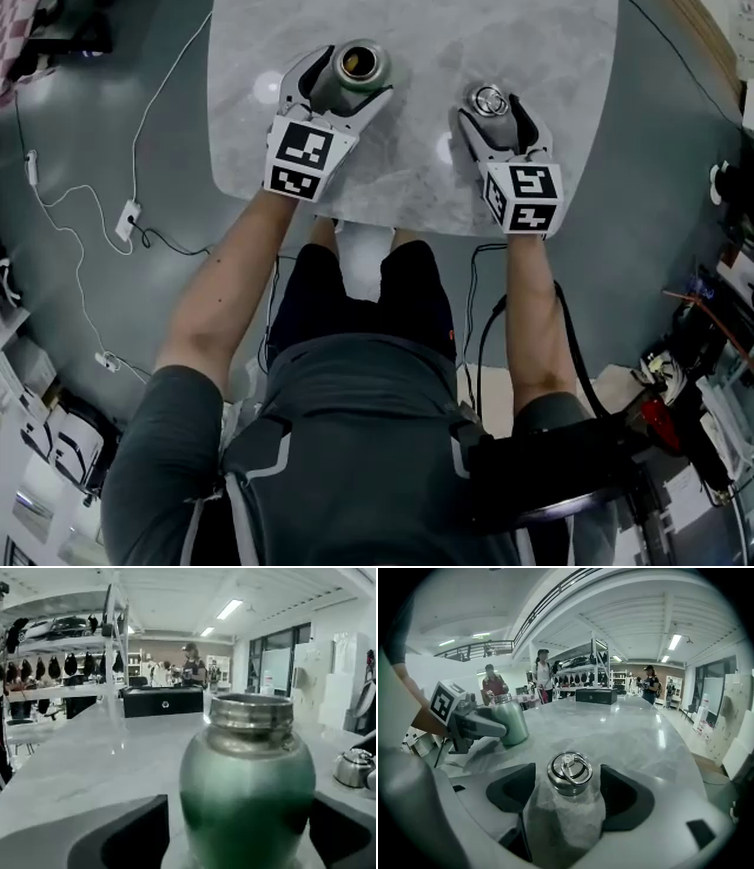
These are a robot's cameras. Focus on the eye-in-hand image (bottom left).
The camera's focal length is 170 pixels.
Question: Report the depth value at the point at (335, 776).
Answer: ~6.0 in.

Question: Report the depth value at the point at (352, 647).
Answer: ~61.1 in.

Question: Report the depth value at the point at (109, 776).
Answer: ~8.7 in.

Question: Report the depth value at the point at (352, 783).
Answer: ~5.0 in.

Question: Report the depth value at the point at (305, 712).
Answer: ~105.1 in.

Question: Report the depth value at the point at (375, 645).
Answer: ~53.3 in.

